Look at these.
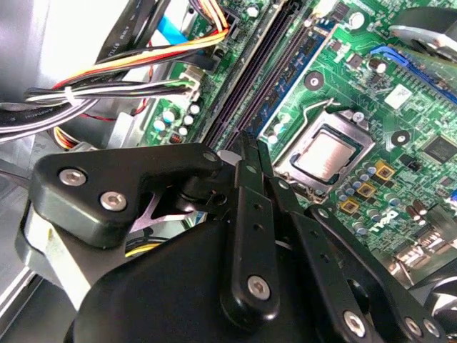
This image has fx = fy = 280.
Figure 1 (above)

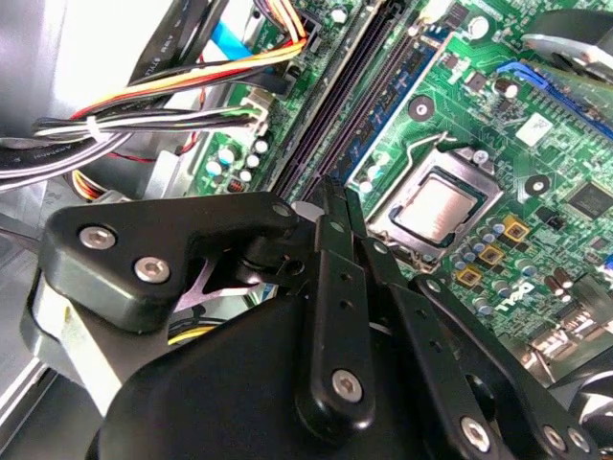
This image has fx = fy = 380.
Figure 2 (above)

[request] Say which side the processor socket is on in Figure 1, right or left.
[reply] right
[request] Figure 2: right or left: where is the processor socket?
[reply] right
